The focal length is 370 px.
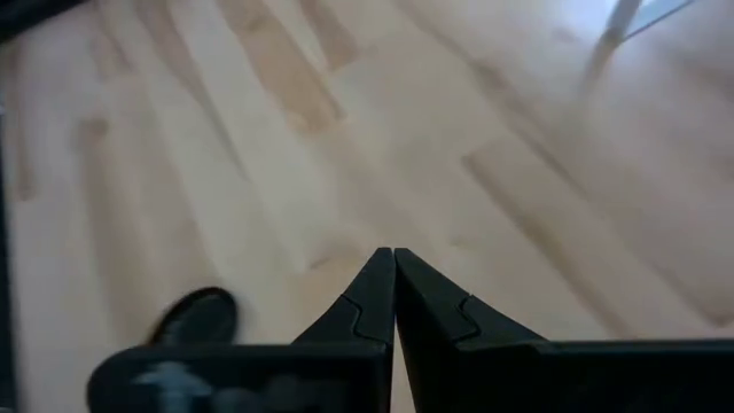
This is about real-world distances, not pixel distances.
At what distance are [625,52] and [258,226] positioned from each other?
28.8 cm

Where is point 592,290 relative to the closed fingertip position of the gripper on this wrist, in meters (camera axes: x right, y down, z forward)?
(0.114, 0.029, 0.094)

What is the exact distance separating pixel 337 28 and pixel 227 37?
107mm

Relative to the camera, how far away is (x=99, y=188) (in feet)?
0.967

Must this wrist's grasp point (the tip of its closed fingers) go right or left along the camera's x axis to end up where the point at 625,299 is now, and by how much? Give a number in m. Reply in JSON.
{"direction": "right", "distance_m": 0.129}

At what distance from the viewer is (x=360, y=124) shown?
278mm

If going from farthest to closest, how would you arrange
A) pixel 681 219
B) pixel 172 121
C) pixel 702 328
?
1. pixel 172 121
2. pixel 681 219
3. pixel 702 328

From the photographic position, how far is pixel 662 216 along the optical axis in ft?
0.699

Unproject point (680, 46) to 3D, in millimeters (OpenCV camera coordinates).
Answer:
(220, -109, 259)

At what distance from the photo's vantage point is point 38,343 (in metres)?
0.245

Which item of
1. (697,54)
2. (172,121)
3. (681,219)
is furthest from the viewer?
(172,121)

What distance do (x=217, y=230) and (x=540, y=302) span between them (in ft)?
0.690

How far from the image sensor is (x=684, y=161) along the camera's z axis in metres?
0.224

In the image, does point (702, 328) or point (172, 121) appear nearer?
point (702, 328)

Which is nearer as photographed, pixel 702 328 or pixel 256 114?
pixel 702 328

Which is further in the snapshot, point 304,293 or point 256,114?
point 256,114

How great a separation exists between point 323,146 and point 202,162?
9.7 centimetres

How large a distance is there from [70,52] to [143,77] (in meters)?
0.112

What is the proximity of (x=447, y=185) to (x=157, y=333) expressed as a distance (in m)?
0.199

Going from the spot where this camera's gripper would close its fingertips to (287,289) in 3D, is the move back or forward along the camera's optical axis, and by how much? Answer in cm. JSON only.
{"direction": "forward", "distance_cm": 12.4}

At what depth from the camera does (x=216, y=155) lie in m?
0.289

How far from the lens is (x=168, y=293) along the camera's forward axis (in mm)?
245

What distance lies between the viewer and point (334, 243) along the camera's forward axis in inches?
9.48

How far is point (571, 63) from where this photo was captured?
0.268 meters

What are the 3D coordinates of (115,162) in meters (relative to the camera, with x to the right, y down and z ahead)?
(-0.205, -0.033, 0.304)

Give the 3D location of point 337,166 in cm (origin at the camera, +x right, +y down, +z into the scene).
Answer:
(-2.0, -2.6, 26.5)

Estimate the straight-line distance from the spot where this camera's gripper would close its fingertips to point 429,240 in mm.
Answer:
125
